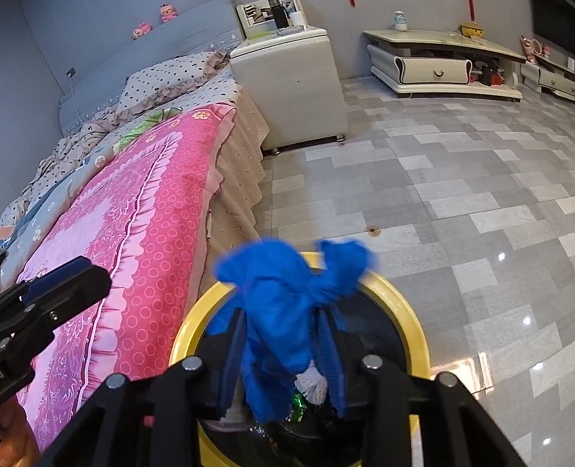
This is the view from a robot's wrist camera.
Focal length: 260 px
the blue cloth at (280,292) depth from viewpoint: 12.3 cm
point (345,48) distance from viewpoint: 179.3 cm
depth at point (451,263): 71.4 cm
which farther point (143,342) or point (495,227): point (495,227)
viewer distance to point (190,274): 36.2 cm
point (454,265) depth value: 70.7 cm
point (448,275) depth value: 69.2 cm
